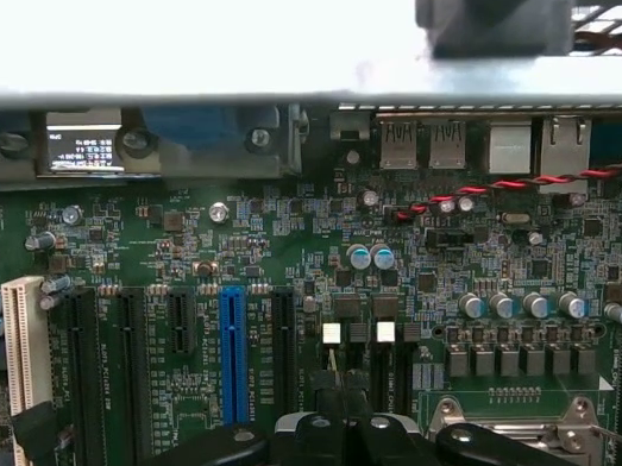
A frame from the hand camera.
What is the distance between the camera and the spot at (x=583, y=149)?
156 millimetres.
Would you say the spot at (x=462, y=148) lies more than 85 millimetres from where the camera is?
Yep.
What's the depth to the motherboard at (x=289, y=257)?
189 millimetres.
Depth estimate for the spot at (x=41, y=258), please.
189 millimetres.
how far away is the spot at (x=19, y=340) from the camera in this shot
181 millimetres.
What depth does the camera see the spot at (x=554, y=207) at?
187 millimetres.
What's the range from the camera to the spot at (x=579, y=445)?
192 millimetres.
